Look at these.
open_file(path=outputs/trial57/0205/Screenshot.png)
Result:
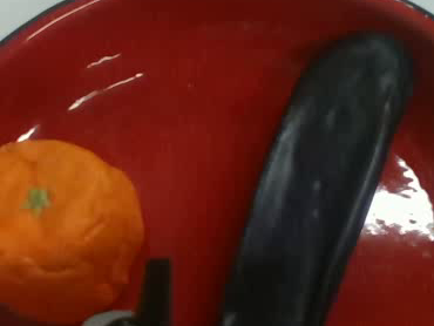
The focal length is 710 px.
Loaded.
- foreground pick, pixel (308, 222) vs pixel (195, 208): pixel (308, 222)
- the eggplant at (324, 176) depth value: 23.8 centimetres
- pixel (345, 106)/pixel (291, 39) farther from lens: pixel (291, 39)
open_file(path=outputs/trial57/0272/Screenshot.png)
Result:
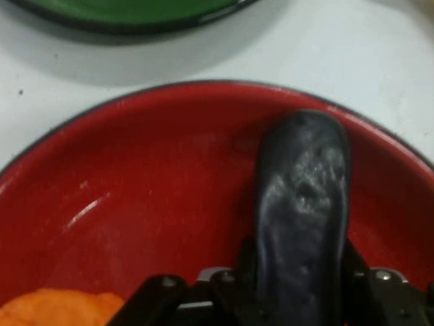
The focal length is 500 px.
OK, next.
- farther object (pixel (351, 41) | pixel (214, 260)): pixel (351, 41)
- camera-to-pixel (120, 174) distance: 24.4 centimetres
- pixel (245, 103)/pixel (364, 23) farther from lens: pixel (364, 23)
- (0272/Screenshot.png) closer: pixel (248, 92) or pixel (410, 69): pixel (248, 92)
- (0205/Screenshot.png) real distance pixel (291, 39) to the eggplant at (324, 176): 7.9 centimetres
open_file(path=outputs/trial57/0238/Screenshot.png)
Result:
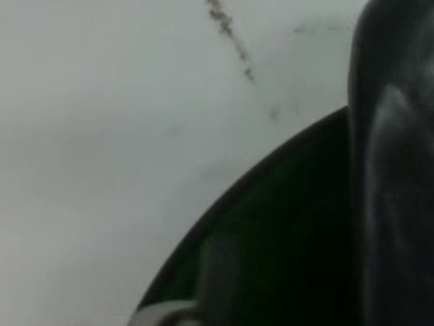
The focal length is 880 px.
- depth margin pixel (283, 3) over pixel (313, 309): 6.2 centimetres
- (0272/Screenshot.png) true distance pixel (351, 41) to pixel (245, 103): 9.9 centimetres
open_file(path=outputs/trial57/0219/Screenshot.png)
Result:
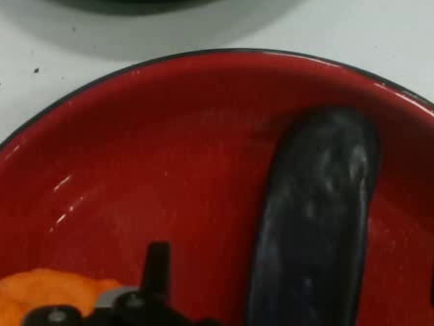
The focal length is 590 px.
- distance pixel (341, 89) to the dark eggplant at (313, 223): 5.8 centimetres
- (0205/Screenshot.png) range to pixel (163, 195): 28.3 centimetres
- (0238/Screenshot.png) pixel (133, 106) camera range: 27.8 centimetres
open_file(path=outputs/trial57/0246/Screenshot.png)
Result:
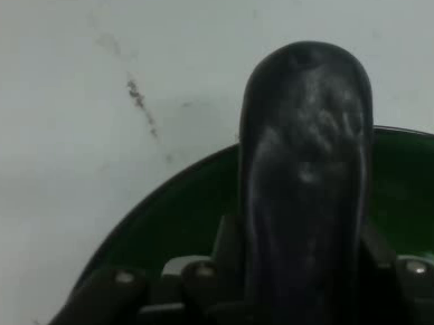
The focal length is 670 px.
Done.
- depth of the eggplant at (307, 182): 16.0 centimetres
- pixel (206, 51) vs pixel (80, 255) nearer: pixel (80, 255)
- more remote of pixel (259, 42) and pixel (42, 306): pixel (259, 42)
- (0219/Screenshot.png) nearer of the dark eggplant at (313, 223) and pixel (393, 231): the dark eggplant at (313, 223)
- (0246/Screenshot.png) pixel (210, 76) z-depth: 34.4 centimetres
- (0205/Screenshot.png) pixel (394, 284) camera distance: 26.5 centimetres
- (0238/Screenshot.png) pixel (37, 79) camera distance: 29.0 centimetres
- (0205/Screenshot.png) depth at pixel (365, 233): 27.3 centimetres
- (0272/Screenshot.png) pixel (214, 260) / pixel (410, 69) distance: 15.1 centimetres
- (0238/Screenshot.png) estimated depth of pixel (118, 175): 26.7 centimetres
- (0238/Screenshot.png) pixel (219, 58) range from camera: 28.1 centimetres
